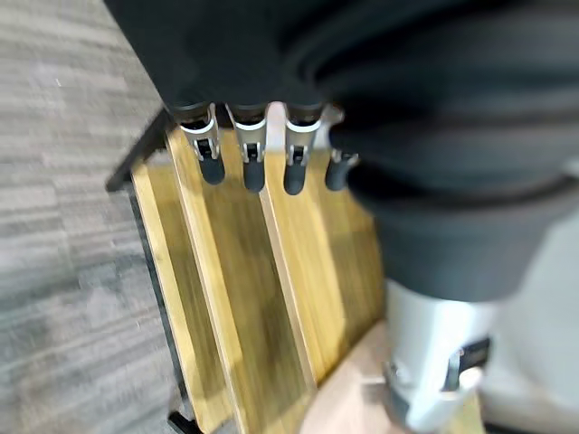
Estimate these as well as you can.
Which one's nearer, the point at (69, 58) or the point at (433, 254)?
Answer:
The point at (433, 254).
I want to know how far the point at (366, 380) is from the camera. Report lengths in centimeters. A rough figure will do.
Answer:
31 cm.
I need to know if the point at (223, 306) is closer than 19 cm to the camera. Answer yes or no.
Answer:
No.
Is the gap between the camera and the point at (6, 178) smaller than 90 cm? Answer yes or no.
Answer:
Yes.
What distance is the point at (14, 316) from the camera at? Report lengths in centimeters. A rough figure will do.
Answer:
46 cm.
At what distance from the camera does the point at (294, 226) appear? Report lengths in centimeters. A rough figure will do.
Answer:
32 cm.
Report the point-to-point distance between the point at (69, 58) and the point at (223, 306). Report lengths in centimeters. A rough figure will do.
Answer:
59 cm.
